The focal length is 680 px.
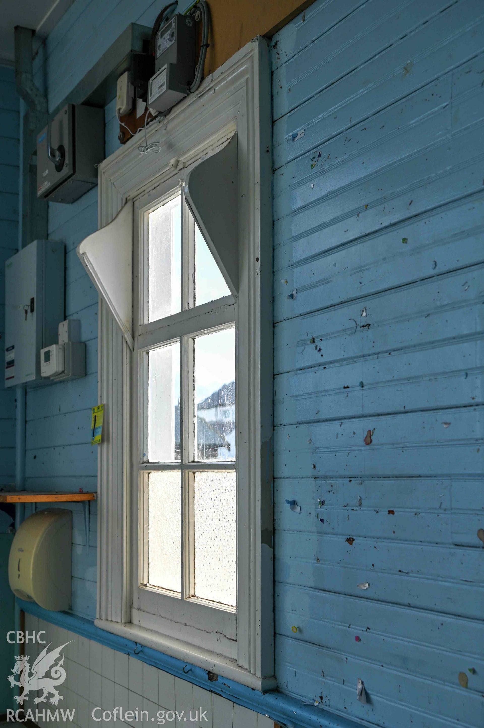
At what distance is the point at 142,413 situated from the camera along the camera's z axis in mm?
2506

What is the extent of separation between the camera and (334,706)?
4.88 feet

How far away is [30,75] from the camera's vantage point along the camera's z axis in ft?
11.3

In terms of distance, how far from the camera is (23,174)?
356 cm

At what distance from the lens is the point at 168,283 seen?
2.43 metres

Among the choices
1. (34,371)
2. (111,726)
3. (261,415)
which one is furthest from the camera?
(34,371)

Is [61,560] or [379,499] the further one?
[61,560]

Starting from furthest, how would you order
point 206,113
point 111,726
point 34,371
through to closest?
point 34,371 → point 111,726 → point 206,113

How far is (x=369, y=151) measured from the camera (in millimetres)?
1487

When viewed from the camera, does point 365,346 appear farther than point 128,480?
No

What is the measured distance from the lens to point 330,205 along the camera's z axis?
159 centimetres

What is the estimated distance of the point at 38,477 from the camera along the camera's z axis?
3357 mm

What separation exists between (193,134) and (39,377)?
1474mm

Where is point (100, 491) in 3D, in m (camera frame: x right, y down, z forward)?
(-0.55, 0.49, 2.63)

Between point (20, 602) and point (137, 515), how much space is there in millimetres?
1292

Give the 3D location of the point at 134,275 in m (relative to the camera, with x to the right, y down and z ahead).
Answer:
(-0.41, -0.34, 2.61)

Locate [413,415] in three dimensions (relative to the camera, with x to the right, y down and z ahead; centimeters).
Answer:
(34, 10, 134)

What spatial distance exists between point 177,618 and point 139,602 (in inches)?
11.8

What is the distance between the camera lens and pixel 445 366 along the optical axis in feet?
4.21

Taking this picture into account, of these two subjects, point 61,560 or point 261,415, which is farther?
point 61,560

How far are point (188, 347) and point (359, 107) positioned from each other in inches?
37.6

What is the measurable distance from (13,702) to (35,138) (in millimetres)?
2786

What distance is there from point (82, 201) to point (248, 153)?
4.65ft
